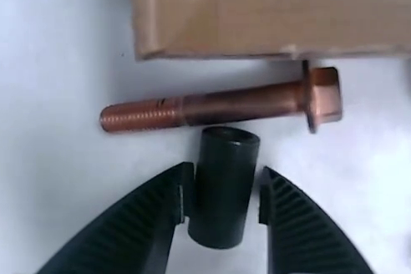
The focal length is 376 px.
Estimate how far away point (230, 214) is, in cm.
11.6
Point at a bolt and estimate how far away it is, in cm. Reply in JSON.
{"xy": [218, 105], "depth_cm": 10.8}
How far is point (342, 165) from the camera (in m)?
0.11
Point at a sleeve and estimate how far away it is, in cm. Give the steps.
Pixel: (225, 198)
Edges: (212, 248), (232, 128)
Apparent size = sqrt((232 - 212)**2 + (248 - 128)**2) = 122 px
True size ~ 3.9 cm
Depth = focal length * true size / apparent size = 376 * 3.9 / 122 = 12.0 cm
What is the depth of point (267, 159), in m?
0.12
